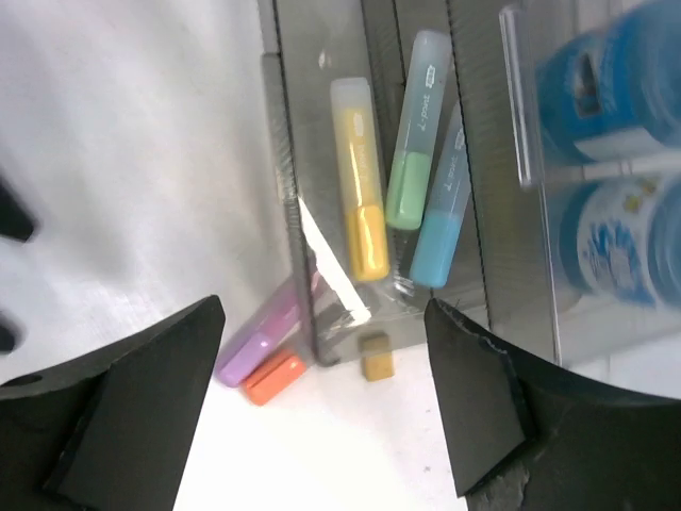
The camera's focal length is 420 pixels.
Q1. Exchanging the yellow highlighter at (x=361, y=181) with the blue bottles at (x=608, y=76), does the yellow highlighter at (x=361, y=181) travel toward the image's right or left side?
A1. Right

Q2. Under the convention that brightness falls off with distance from the lens in a depth image, which object shows up more brightly, the blue bottles at (x=608, y=76) or the green highlighter at (x=411, y=138)?
A2. The blue bottles

Q3. For an observer way out past the green highlighter at (x=411, y=138) and the blue bottles at (x=608, y=76), facing the camera, which would be the foreground object, the blue bottles at (x=608, y=76) or the green highlighter at (x=411, y=138)?
A3. The green highlighter

Q4. Rejecting the object shown higher in the frame, which of the yellow highlighter at (x=361, y=181) or the blue bottles at (x=608, y=76) would be chosen?
A4. The yellow highlighter

Q5. If you convert top-origin pixel y to y-up coordinates using y' = height - y, which has the larger y', the blue bottles at (x=608, y=76) or the yellow highlighter at (x=361, y=181)?
A5. The blue bottles

Q6. To slide the blue bottles at (x=608, y=76) until it touches the green highlighter at (x=411, y=138), which way, right or left, must the blue bottles at (x=608, y=76) be pushed as seen in the image?
A6. Left

